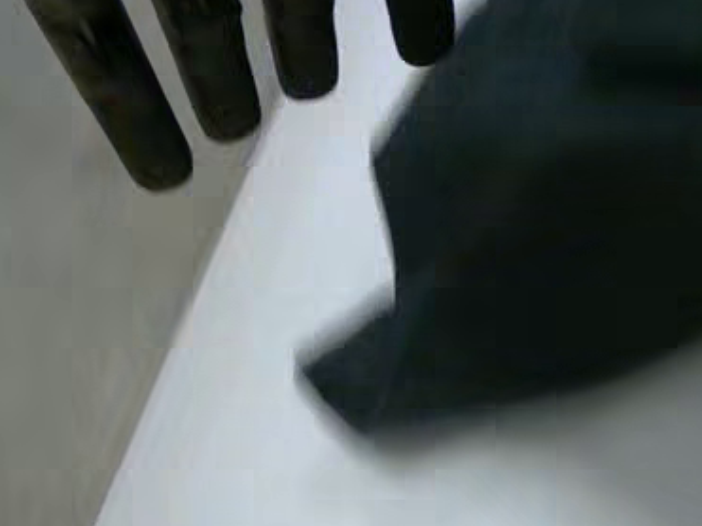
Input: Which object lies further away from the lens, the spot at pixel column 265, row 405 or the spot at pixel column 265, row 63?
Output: the spot at pixel column 265, row 63
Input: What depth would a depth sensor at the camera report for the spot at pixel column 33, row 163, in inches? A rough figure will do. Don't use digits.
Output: twenty-three inches
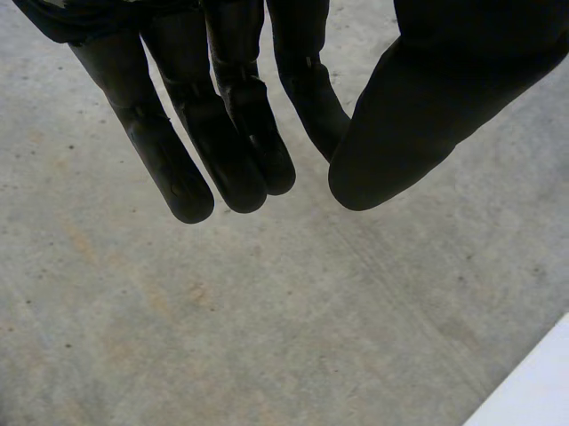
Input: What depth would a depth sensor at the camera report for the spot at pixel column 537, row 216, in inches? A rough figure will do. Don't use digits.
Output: twenty-four inches
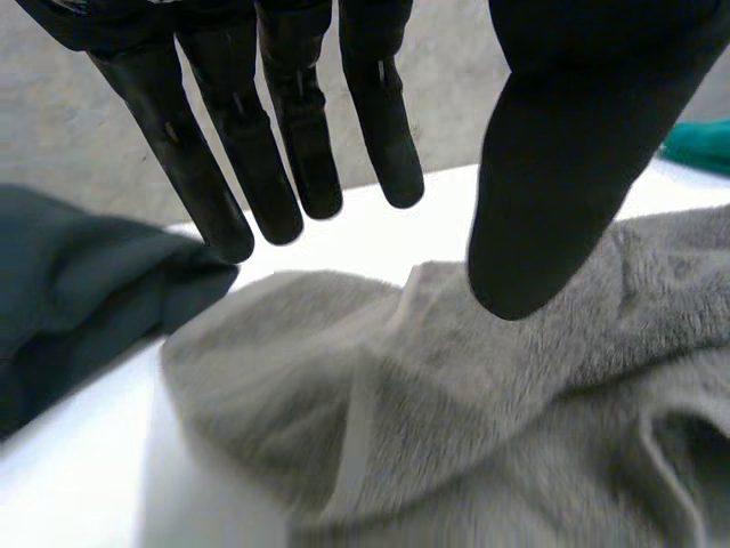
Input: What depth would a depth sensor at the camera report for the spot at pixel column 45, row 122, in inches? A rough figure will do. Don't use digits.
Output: twenty-two inches
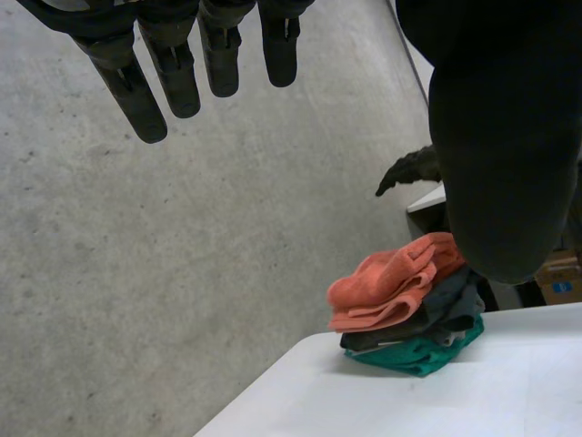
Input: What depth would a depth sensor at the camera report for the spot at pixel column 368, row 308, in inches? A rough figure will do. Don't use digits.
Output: twenty-three inches
